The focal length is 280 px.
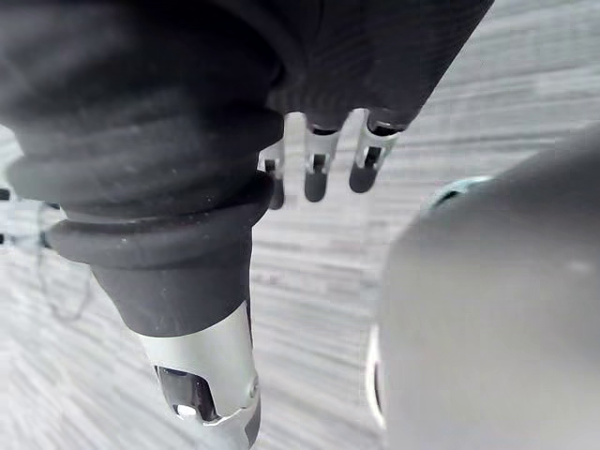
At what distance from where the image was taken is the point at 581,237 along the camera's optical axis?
0.085 m

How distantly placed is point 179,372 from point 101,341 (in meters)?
1.372

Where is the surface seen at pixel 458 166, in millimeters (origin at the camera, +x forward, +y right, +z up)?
(567, 329, 137)

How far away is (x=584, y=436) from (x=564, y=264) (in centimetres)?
4.6

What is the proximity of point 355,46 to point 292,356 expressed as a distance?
75.1 centimetres

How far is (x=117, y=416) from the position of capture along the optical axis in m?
1.068

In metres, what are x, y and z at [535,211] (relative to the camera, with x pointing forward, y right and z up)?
(0.098, 0.083, 0.008)

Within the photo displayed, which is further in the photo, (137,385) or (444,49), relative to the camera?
(137,385)

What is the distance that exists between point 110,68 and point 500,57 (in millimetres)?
731

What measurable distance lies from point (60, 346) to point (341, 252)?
1.429m

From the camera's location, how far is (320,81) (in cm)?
7.2

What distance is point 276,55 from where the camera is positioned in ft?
0.165

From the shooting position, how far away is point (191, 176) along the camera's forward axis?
0.049 meters

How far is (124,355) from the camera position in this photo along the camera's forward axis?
1067 mm

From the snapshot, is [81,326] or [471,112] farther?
[81,326]

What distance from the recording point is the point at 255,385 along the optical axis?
0.275ft

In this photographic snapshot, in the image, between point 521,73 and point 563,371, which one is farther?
point 521,73

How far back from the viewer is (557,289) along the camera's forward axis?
8.0 centimetres

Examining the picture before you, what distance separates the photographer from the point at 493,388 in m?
0.078

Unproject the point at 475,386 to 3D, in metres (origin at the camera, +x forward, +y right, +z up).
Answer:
(0.081, 0.052, -0.043)

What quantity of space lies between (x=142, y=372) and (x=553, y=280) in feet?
3.946

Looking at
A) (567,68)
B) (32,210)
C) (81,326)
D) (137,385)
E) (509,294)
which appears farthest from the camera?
(32,210)

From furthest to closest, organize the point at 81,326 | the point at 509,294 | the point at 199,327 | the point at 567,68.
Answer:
the point at 81,326, the point at 567,68, the point at 509,294, the point at 199,327
